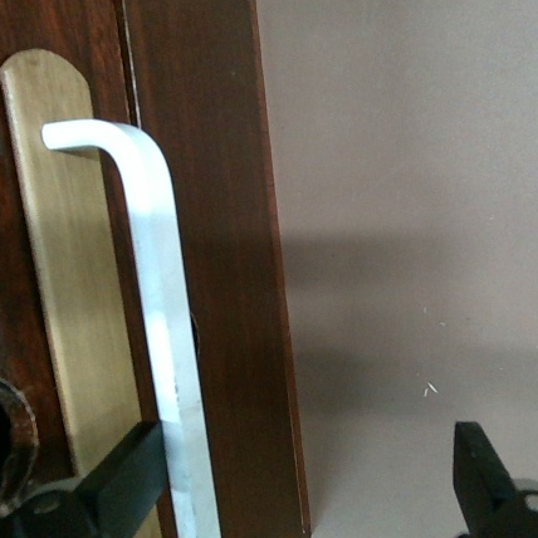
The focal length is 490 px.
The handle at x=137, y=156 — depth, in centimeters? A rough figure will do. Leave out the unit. 13
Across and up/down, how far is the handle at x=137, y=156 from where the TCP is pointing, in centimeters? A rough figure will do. left by 4, up by 9
